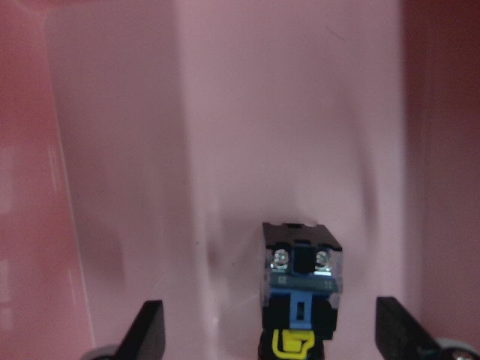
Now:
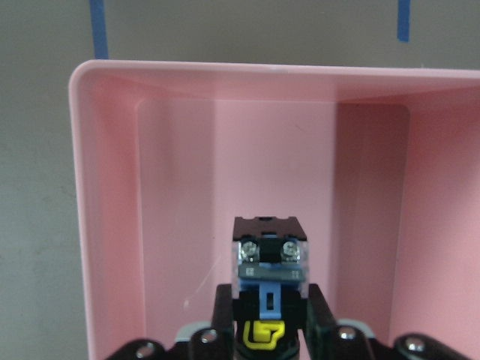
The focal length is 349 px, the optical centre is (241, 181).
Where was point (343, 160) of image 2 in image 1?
[421, 88]
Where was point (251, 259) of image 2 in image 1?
moved
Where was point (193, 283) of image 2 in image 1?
[172, 318]
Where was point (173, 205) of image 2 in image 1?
[124, 191]
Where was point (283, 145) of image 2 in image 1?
[305, 68]
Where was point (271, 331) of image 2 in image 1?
moved
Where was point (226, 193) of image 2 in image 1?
[212, 163]
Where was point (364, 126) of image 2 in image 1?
[458, 18]
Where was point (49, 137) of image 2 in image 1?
out of view
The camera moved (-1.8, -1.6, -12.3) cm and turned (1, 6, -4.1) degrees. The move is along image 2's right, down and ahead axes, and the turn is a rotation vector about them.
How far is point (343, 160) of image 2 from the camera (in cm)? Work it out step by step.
Match in image 1: (421, 88)
Lens distortion: small
Corrected for the turn = (421, 88) rotated by (-1, -6, 4.1) degrees = (382, 110)
Shift in y = 110 − 160 = -50 px
Pixels from centre = 110 − 181 = -71 px
Depth = (focal length × move down − pixels from centre × move ahead) / shift = (349 × (-1.6) − (-71) × (-12.3)) / (-50) = (-558.4 − 873.3) / (-50) = -1431.7 / (-50) = 28.6 cm
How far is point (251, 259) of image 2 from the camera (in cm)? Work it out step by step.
Match in image 1: it moved, so can't triangulate
Estimated depth ≈ 14.1 cm
